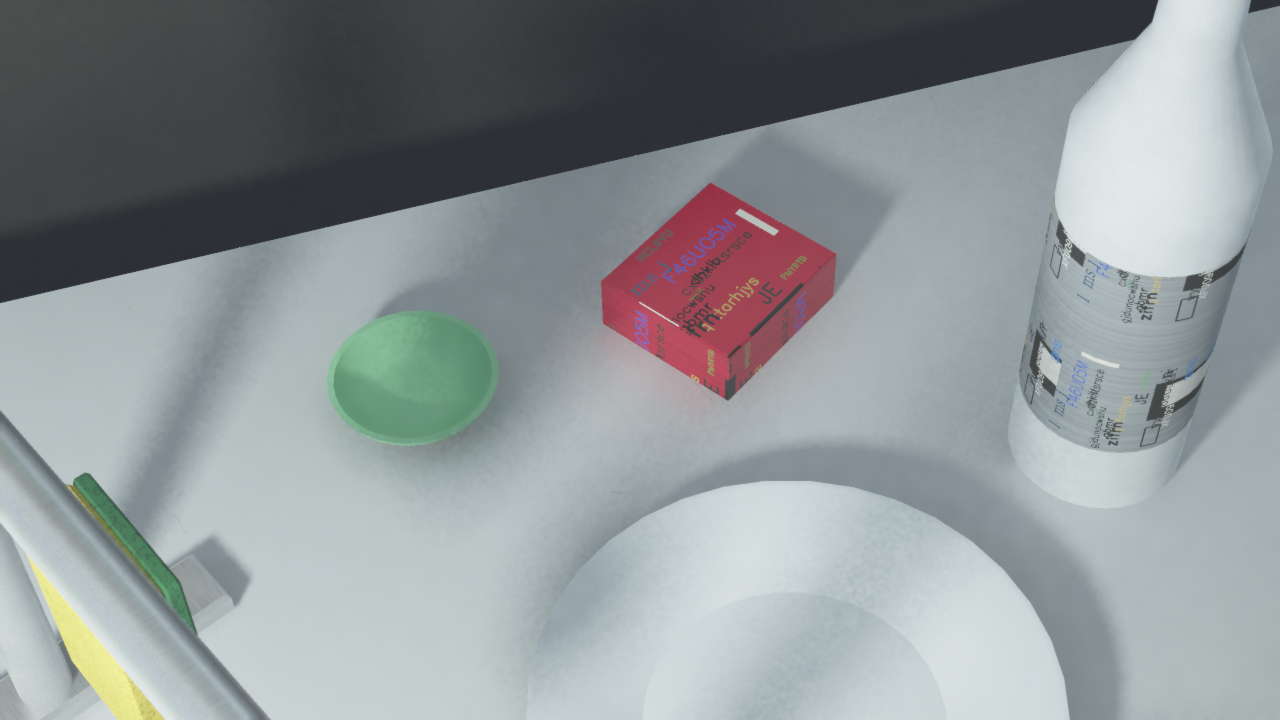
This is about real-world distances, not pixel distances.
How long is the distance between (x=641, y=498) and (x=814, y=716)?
0.131m

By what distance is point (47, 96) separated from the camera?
103.1cm

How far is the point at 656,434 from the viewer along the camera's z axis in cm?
92.5

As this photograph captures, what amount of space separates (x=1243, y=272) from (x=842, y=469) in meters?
0.229

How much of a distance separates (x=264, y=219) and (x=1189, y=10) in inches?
23.03

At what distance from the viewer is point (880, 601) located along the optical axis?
86.0 centimetres

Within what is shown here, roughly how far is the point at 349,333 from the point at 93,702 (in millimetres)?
216

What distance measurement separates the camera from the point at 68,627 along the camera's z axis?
0.681m

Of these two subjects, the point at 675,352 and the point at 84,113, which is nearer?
the point at 675,352

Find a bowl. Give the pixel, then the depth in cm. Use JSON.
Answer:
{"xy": [412, 377], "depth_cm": 94.3}

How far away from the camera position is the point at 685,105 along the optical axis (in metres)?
1.173

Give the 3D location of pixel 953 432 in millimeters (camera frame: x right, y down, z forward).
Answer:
(140, 32, 924)

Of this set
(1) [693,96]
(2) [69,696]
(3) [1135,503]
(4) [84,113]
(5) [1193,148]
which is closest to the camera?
(5) [1193,148]

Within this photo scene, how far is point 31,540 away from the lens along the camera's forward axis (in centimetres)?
60.0

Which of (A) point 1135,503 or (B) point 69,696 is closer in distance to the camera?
(B) point 69,696

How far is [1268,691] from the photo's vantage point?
0.837 meters

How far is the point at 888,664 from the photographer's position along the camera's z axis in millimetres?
843

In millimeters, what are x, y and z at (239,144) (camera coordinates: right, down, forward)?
(-212, -114, 1093)
